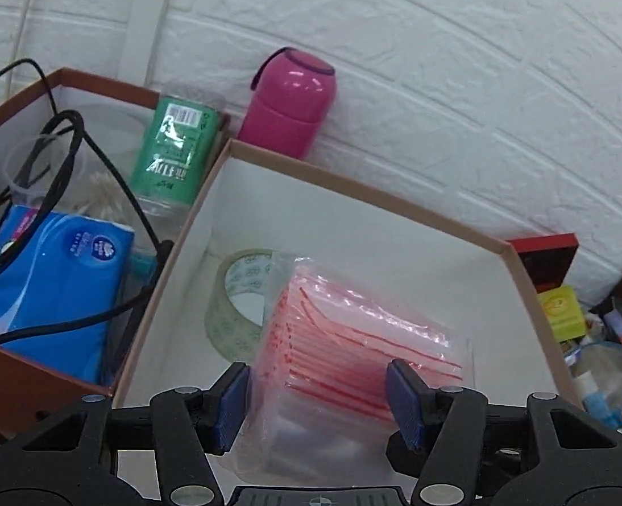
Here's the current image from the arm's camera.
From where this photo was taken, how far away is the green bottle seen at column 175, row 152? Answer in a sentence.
It's 12 inches away.
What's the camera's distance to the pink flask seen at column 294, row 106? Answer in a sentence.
I'd estimate 12 inches.
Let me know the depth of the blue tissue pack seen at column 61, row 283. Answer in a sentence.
I'd estimate 9 inches.
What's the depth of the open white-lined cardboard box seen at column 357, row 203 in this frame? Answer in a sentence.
It's 13 inches away.
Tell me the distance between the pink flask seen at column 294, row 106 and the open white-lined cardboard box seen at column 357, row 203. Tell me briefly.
Somewhere around 4 inches.
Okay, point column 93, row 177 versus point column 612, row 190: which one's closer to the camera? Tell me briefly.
Closer: point column 93, row 177
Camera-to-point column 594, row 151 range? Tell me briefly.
Approximately 15 inches.
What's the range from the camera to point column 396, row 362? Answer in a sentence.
It's roughly 5 inches from the lens.
